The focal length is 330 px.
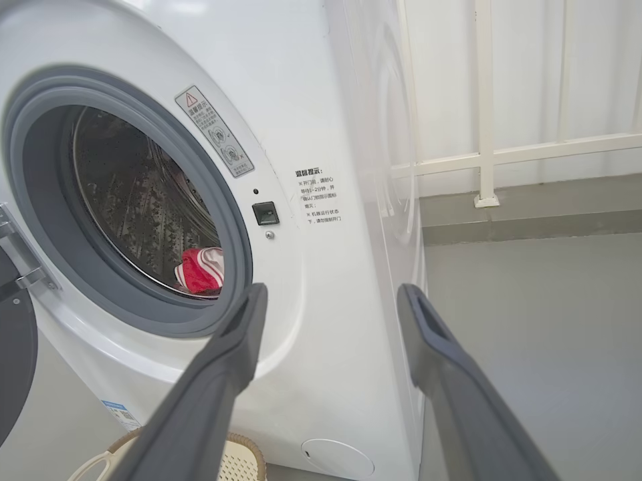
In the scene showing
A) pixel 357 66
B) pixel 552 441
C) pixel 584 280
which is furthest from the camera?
pixel 584 280

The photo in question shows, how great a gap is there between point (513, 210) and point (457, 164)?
206 mm

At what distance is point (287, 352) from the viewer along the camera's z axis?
353 millimetres

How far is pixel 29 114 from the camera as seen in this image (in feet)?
1.045

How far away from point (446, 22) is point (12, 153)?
0.910m

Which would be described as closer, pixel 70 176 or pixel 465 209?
pixel 70 176

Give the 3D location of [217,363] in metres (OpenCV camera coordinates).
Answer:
(-0.024, 0.028, 0.075)

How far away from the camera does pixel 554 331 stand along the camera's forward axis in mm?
621

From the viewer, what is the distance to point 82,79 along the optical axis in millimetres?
280

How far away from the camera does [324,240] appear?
269mm

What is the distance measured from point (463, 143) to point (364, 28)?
76.0 cm

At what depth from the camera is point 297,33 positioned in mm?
201

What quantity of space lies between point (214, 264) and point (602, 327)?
2.334ft

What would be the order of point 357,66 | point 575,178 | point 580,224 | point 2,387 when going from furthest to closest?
point 575,178, point 580,224, point 2,387, point 357,66

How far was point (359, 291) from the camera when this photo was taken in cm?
28.3

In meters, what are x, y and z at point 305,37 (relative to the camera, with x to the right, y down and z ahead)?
(-0.010, -0.127, 0.201)

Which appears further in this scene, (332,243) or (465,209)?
(465,209)

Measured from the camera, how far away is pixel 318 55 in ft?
0.670

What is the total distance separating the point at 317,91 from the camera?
215mm

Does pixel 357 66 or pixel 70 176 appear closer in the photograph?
pixel 357 66

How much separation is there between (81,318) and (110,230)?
141 mm

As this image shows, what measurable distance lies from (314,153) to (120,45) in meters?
0.183

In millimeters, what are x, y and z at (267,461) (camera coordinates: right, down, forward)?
(-85, 353, 513)
